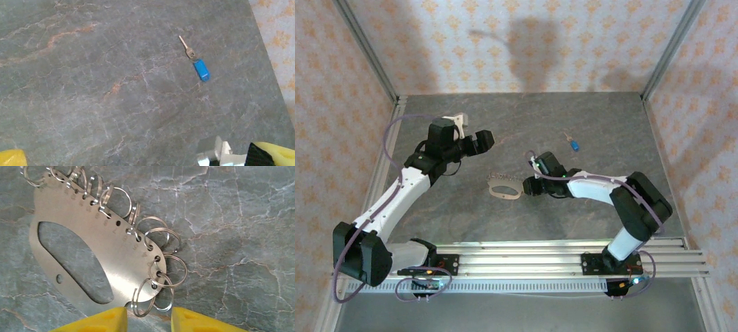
- the tiny key @ (200,69) lateral side: right
- tool tip to the tiny key @ (200,69) along axis: 37.1 centimeters
